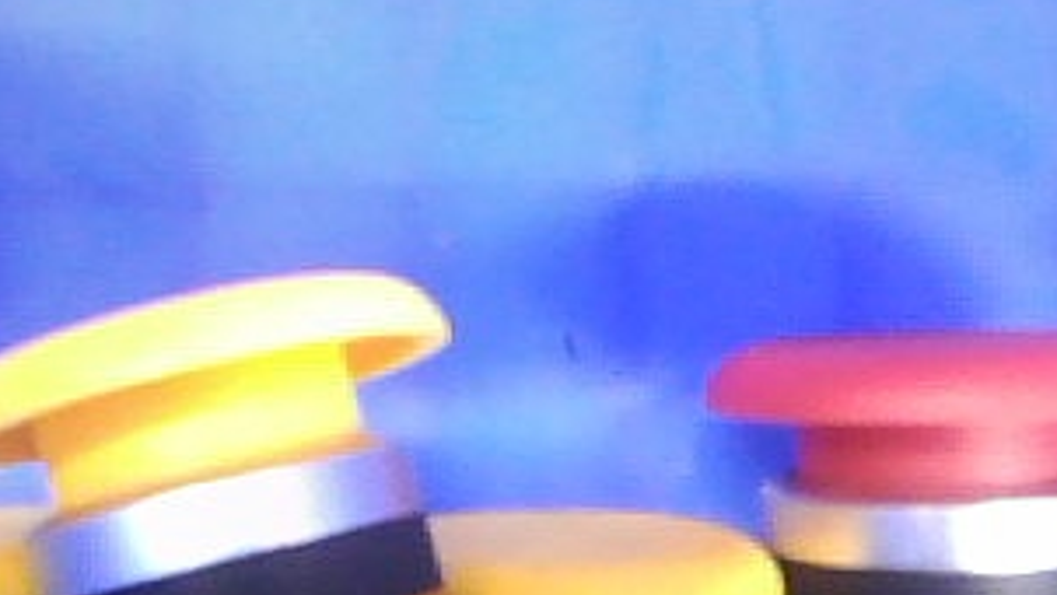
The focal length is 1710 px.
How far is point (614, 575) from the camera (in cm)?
13.6
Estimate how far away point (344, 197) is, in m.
0.167
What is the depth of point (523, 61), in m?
0.166
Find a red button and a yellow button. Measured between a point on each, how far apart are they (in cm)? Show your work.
Red button: at (908, 418), depth ≈ 13.5 cm
Yellow button: at (183, 390), depth ≈ 11.5 cm
Gap across the image ≈ 5.5 cm
Depth gap = 13.5 - 11.5 = 2.0 cm
Straight-line distance = √(gap across the image² + depth gap²) = √(5.5² + 2.0²) = 5.9 cm
